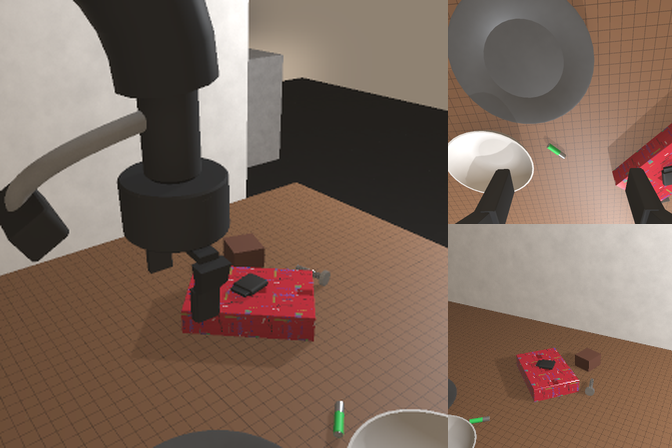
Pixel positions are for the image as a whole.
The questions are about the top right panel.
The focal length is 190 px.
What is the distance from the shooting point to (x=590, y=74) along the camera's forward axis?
293mm

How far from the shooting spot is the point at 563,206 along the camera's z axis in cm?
48.9

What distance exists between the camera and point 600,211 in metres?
0.498

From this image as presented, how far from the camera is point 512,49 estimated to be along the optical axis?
0.951 feet

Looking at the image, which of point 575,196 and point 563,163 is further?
point 575,196

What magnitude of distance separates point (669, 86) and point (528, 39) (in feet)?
0.789

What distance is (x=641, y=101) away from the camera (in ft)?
1.086

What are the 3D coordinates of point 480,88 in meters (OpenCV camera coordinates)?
(-0.126, -0.038, 0.316)

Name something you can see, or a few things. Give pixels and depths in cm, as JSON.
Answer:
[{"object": "battery", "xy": [556, 150], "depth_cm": 38.3}, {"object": "box", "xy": [669, 154], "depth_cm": 34.2}, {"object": "bowl", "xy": [485, 158], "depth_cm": 40.5}, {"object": "plate", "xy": [521, 57], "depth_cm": 29.5}, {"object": "plug", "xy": [671, 175], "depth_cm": 35.5}]

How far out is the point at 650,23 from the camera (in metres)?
0.267

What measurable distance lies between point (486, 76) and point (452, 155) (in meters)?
0.169

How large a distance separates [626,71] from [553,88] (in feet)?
0.397

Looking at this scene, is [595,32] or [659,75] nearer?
[595,32]

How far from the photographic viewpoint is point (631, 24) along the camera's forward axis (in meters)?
0.269

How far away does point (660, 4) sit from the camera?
255 mm

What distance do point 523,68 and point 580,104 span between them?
0.369 feet

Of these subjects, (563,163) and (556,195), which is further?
(556,195)

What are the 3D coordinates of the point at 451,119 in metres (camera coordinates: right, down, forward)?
(-0.197, 0.013, 0.363)
